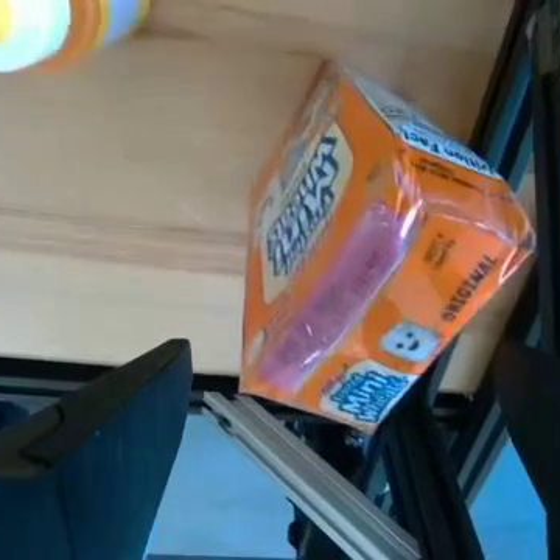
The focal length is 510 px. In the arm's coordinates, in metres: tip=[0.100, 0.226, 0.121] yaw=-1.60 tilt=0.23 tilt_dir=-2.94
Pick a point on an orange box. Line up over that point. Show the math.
Orange box: at (381, 296)
Where the gripper would land: (342, 323)
Offset right in the image: about 0.009 m
Offset up in the image: about 0.008 m
Image right, in the arm's axes = (cos(yaw), sin(yaw)) = (cos(-1.60), sin(-1.60)) = (-0.029, -1.000)
Image up, in the arm's axes = (-sin(yaw), cos(yaw)) = (1.000, -0.029)
Move = offset right * image right + offset up * image up = 0.009 * (-0.029, -1.000) + 0.008 * (1.000, -0.029) = (0.008, -0.009) m
Goal = tip + move = (0.100, 0.226) + (0.008, -0.009) = (0.108, 0.217) m
Length of the move = sqrt(0.008^2 + (-0.009)^2) = 0.012 m
Already lined up (within 0.02 m)? 0.012 < 0.02, so yes
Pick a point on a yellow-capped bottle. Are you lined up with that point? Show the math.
Yellow-capped bottle: at (10, 31)
Where the gripper would land: (342, 323)
Offset right in the image: about -0.071 m
Offset up in the image: about 0.060 m
Image right, in the arm's axes = (cos(yaw), sin(yaw)) = (cos(-1.60), sin(-1.60)) = (-0.029, -1.000)
Image up, in the arm's axes = (-sin(yaw), cos(yaw)) = (1.000, -0.029)
Move = offset right * image right + offset up * image up = -0.071 * (-0.029, -1.000) + 0.060 * (1.000, -0.029) = (0.062, 0.069) m
Goal = tip + move = (0.100, 0.226) + (0.062, 0.069) = (0.162, 0.295) m
Length of the move = sqrt(0.062^2 + 0.069^2) = 0.093 m
Lined up (within 0.02 m)? 0.093 >= 0.02, so no
